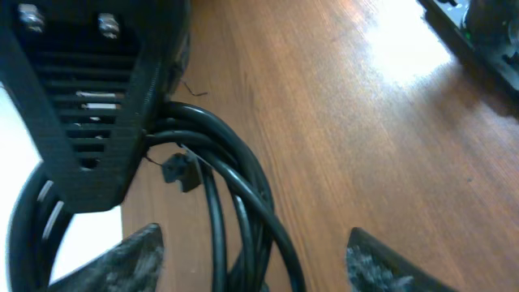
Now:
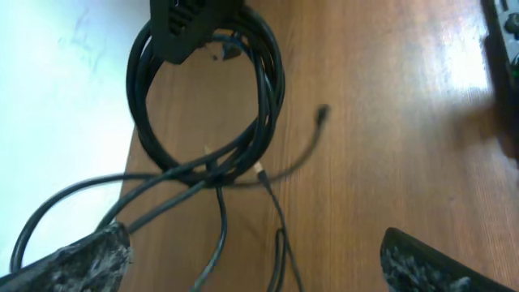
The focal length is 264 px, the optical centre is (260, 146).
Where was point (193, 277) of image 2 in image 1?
out of view
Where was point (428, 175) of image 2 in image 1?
[434, 164]
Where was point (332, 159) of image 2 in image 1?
[330, 183]
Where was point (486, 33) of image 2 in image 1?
[424, 10]
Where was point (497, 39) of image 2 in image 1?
[434, 10]
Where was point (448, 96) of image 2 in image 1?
[415, 79]
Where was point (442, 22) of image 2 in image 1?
[378, 15]
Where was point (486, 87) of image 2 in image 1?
[448, 57]
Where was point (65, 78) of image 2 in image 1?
hidden
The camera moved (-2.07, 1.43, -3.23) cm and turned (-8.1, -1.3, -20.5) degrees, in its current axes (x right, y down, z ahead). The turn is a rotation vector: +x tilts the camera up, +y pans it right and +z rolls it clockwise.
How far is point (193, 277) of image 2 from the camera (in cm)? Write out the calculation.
Match in image 1: out of view, so can't triangulate
Depth by eye ≈ 48.2 cm
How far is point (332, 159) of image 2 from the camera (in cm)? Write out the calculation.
Match in image 1: (330, 183)
Lens distortion: small
With the camera's turn undone = (330, 183) rotated by (8.1, 1.3, 20.5) degrees = (324, 169)
Shift in y = 169 - 159 = 10 px
Pixels from centre = 169 - 146 = 23 px
Depth = (focal length * move down - pixels from centre * move ahead) / shift = (264 * 1.43 - 23 * (-3.23)) / 10 = (377.52 - (-74.29)) / 10 = 451.81 / 10 = 45.2 cm
